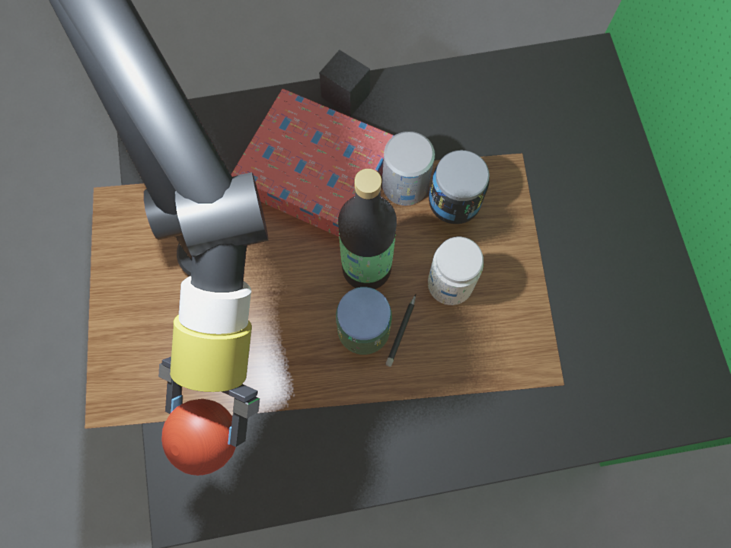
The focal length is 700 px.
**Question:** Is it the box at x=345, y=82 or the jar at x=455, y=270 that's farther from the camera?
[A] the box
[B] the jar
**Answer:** A

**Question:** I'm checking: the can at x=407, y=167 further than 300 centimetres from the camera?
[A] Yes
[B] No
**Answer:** B

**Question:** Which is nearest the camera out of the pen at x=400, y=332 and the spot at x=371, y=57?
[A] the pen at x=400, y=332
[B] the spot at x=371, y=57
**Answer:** A

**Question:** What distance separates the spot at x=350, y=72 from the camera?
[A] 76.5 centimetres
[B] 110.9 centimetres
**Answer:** B

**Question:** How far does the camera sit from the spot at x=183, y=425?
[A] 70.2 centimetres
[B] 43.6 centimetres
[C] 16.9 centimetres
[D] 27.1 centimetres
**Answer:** A

